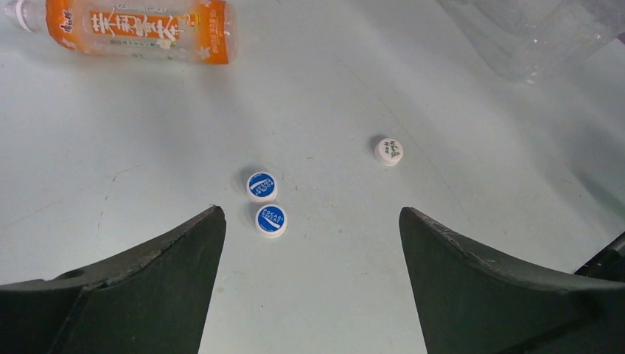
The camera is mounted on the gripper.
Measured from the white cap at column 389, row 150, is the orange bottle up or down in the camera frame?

Up.

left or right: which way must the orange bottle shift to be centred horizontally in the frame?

Right.

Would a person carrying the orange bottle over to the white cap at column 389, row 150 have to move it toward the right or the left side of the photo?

Right.

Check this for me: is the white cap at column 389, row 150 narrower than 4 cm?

Yes.

